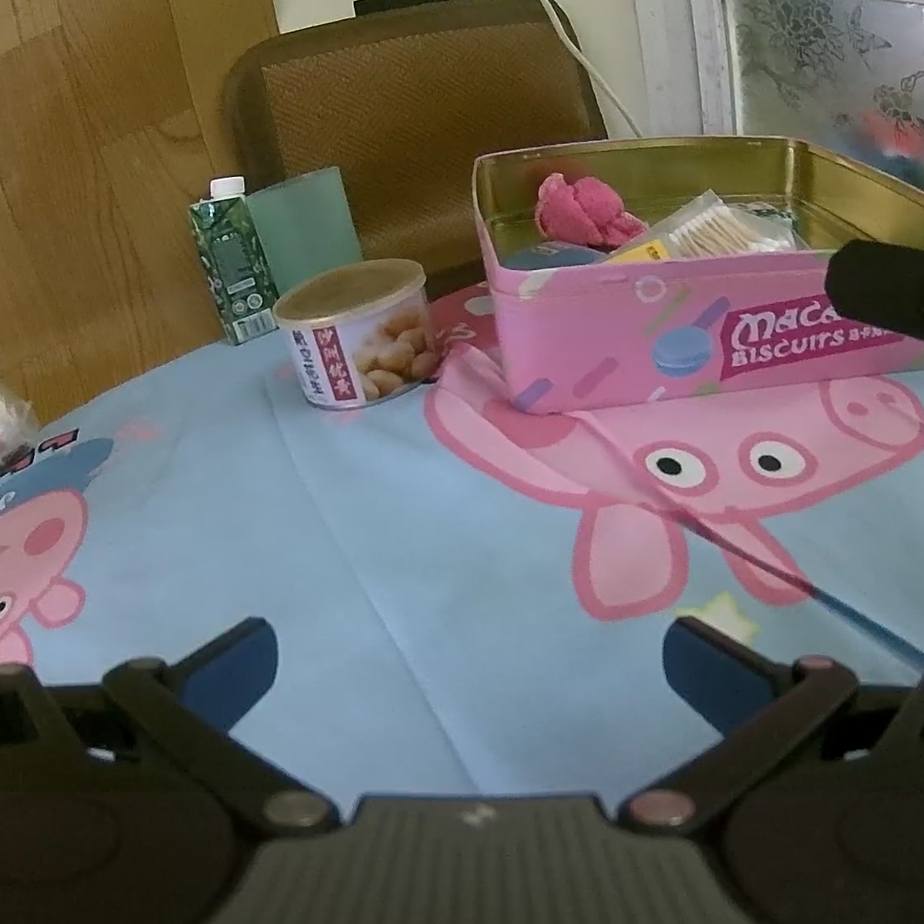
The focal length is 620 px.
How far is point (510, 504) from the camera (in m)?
0.234
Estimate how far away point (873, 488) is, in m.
0.210
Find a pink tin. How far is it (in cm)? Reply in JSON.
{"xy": [654, 330], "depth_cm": 25.5}
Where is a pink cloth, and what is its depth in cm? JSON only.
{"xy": [585, 213], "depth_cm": 40.9}
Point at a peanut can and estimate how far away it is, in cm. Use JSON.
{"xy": [359, 334], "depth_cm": 29.5}
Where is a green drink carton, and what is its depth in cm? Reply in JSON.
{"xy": [230, 251], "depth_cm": 42.4}
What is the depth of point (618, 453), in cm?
24.7
